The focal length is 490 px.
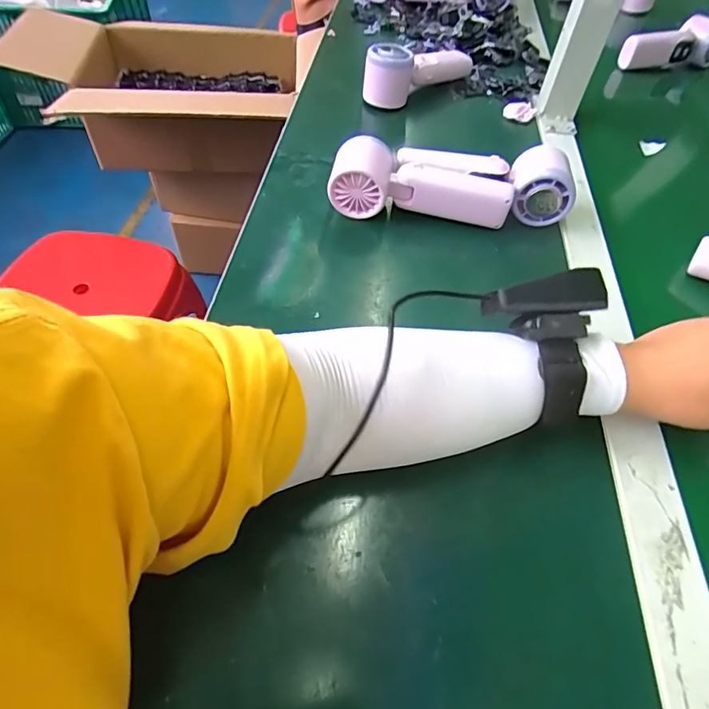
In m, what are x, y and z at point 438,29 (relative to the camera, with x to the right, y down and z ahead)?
(0.125, -0.483, 0.723)

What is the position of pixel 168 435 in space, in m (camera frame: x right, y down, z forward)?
(-0.072, 0.032, 0.189)

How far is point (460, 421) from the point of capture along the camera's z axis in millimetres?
291

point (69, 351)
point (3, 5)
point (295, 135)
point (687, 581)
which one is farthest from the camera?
point (3, 5)

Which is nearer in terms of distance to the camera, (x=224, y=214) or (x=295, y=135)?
(x=295, y=135)

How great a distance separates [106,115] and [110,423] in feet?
3.156

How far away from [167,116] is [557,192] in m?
0.747

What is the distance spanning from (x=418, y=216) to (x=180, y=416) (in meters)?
0.349

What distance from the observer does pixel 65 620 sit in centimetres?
16.3

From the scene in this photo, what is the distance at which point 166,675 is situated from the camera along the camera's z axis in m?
0.240

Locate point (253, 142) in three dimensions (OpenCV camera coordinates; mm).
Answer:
(-204, -427, 981)

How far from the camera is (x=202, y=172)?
44.17 inches

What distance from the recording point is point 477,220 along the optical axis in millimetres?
461

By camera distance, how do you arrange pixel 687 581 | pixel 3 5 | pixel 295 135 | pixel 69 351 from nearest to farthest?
pixel 69 351 < pixel 687 581 < pixel 295 135 < pixel 3 5

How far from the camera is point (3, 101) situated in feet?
6.127

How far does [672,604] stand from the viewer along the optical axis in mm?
272

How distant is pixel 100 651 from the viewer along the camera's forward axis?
0.177 meters

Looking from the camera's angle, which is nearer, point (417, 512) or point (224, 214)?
point (417, 512)

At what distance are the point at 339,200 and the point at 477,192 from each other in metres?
0.125

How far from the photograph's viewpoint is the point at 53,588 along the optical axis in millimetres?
157

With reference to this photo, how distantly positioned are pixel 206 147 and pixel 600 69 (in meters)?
0.767

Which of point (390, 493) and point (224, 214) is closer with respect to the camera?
point (390, 493)

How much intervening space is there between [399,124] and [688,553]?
1.730 ft
